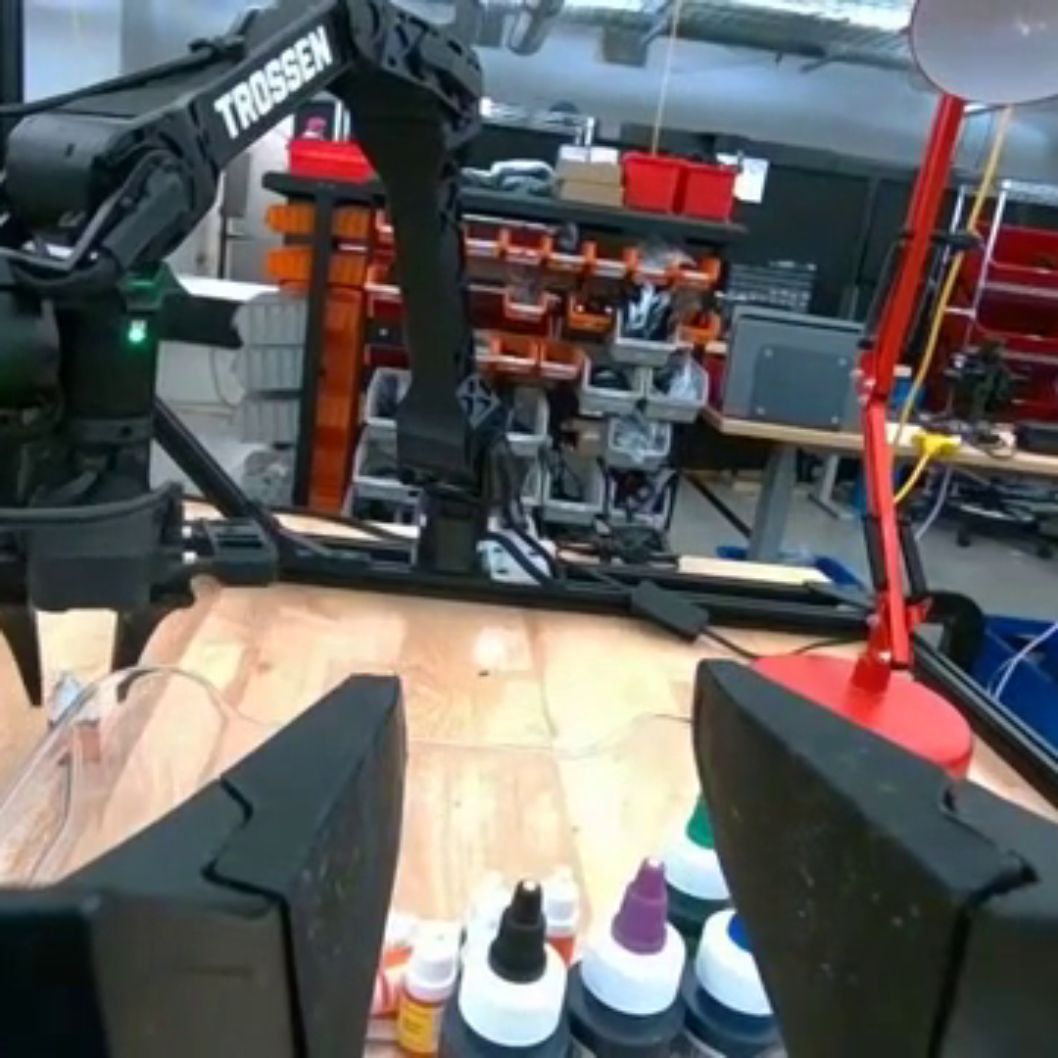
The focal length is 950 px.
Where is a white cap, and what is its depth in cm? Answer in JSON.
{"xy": [509, 1012], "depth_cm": 24.5}
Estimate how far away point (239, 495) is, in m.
0.737
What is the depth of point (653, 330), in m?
2.253
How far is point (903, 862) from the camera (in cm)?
6.4
